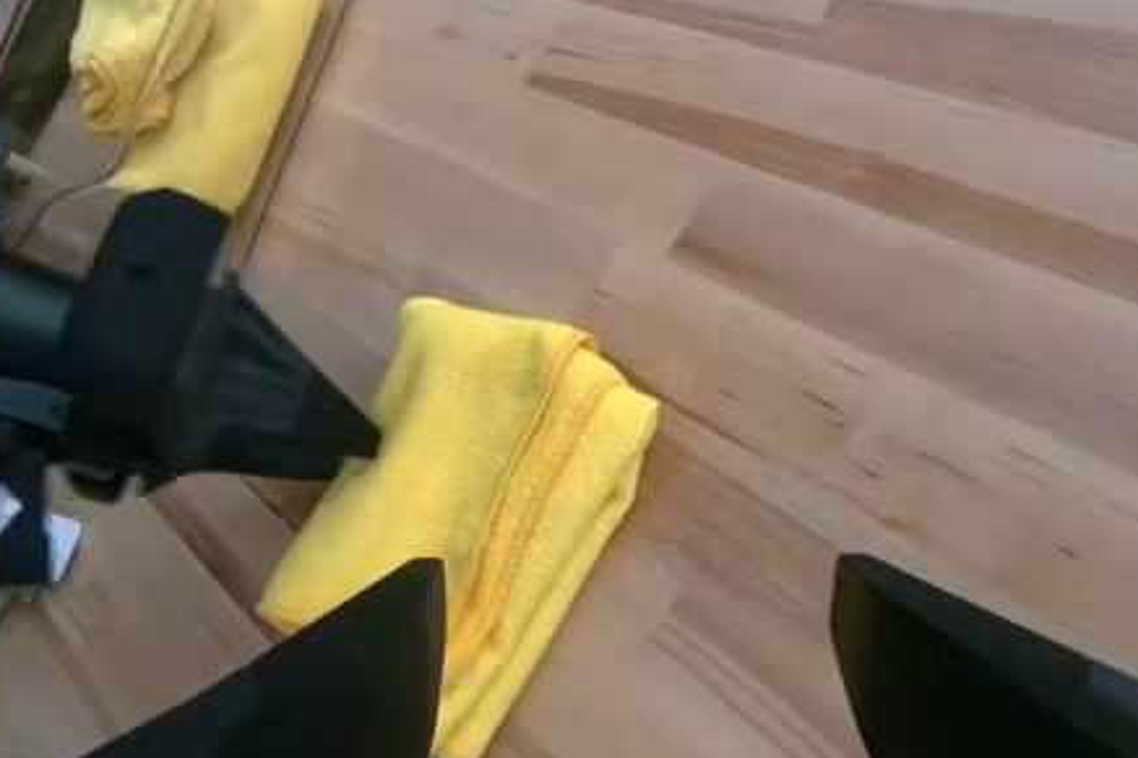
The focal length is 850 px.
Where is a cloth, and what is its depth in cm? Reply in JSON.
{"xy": [196, 157], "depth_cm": 43.1}
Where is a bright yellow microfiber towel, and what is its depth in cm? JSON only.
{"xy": [496, 485], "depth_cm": 30.4}
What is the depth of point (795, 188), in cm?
29.9
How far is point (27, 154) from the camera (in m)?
0.596
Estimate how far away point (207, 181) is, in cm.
43.3
